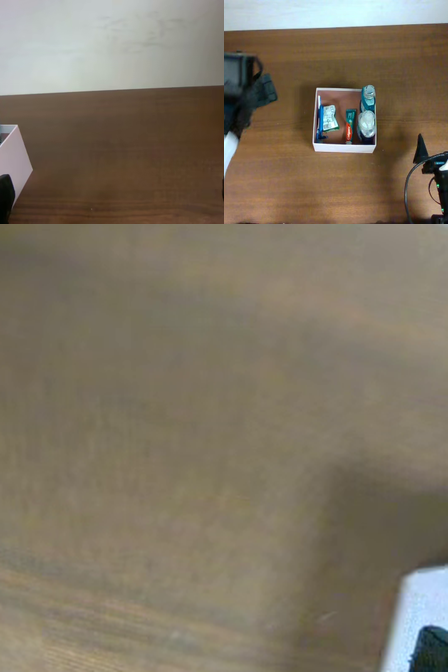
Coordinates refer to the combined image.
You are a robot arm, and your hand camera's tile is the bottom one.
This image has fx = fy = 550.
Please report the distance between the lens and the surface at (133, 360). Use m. Maybe 0.397m.
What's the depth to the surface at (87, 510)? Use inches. Close to 14.1in.
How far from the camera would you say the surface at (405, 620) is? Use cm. Estimated at 36.4cm.
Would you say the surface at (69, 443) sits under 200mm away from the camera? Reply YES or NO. NO.
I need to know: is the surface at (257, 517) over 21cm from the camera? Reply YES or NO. YES.
